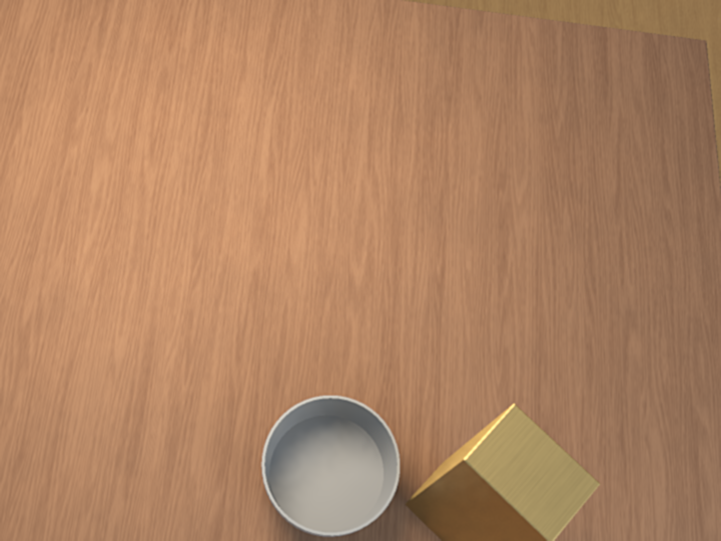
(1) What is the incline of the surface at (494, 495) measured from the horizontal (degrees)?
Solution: 89°
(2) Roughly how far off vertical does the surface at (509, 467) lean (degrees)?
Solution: 90°
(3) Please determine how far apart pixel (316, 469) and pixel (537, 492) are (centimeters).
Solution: 28cm
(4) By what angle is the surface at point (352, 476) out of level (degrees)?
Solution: 0°
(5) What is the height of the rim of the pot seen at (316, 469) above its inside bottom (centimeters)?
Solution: 5cm
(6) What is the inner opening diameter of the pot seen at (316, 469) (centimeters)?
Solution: 12cm
